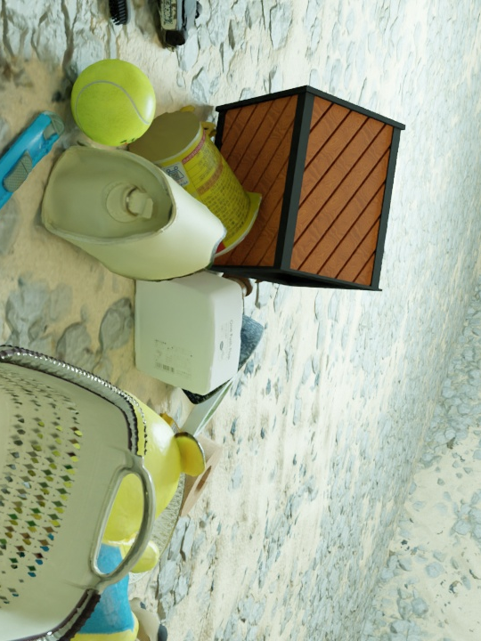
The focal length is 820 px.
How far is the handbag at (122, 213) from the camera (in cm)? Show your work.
Edge pixels: (54, 164), (210, 264)
True size ≈ 14.9 cm
Size in pixels = √((210 - 54)² + (264 - 164)²) = 185 px
Depth = focal length × true size / size in pixels = 820 × 14.9 / 185 = 66.0 cm
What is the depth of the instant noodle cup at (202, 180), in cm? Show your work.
Edge pixels: (154, 119), (248, 233)
True size ≈ 13.5 cm
Size in pixels = √((248 - 154)² + (233 - 119)²) = 148 px
Depth = focal length × true size / size in pixels = 820 × 13.5 / 148 = 74.8 cm
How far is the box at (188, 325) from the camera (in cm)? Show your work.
Edge pixels: (199, 272), (200, 395)
True size ≈ 12.2 cm
Size in pixels = √((200 - 199)² + (395 - 272)²) = 123 px
Depth = focal length × true size / size in pixels = 820 × 12.2 / 123 = 81.3 cm
